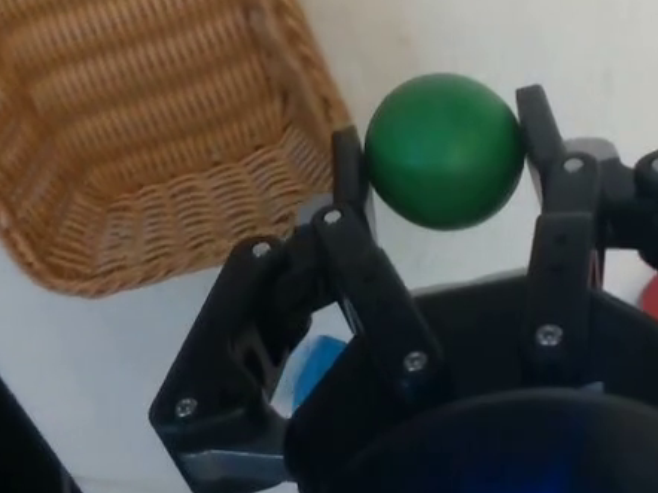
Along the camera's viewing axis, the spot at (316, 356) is 59.2 cm out.
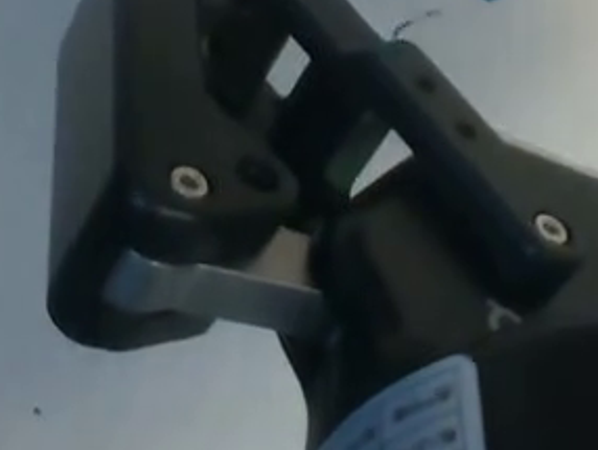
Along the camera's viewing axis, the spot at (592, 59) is 34.3 cm out.
